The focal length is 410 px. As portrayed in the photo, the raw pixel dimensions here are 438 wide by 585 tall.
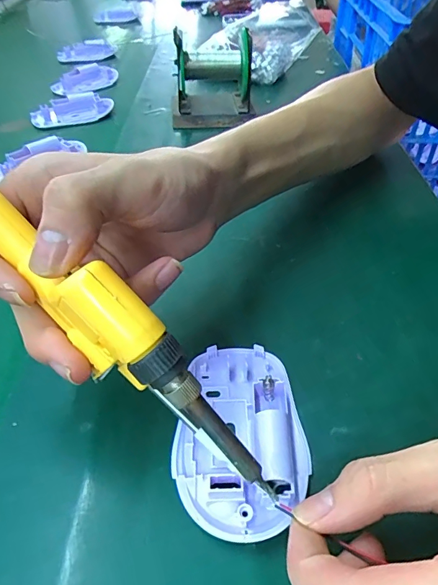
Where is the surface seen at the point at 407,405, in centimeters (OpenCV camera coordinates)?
(9.8, 5.9, 21.2)

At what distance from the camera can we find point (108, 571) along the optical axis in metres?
0.166

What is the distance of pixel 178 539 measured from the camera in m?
0.176

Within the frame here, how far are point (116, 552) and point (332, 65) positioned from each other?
66.9cm

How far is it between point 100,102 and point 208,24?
490 mm

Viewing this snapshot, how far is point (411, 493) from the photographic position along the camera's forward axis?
0.146 m

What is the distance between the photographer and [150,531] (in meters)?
0.177

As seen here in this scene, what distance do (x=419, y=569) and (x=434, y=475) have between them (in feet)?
0.125

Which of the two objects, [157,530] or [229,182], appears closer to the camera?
[157,530]

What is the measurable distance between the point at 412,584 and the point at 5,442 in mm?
180

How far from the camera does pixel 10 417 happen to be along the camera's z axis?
210mm

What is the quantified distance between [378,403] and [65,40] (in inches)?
52.29

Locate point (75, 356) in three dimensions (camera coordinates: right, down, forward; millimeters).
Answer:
(-53, 24, 155)

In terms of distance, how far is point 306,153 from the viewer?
0.285 metres

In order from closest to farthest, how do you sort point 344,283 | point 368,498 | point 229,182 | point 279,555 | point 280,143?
point 368,498
point 279,555
point 229,182
point 280,143
point 344,283

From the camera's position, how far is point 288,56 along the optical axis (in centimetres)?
57.8

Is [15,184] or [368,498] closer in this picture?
[368,498]

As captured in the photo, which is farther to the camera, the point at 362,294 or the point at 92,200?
the point at 362,294

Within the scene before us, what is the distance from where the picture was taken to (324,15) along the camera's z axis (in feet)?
7.502

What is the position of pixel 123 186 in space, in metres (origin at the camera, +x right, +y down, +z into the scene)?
(-0.036, -0.040, 0.154)

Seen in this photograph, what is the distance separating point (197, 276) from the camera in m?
0.281

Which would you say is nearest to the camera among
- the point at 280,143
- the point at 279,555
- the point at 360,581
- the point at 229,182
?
the point at 360,581

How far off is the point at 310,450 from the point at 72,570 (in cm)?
11.1
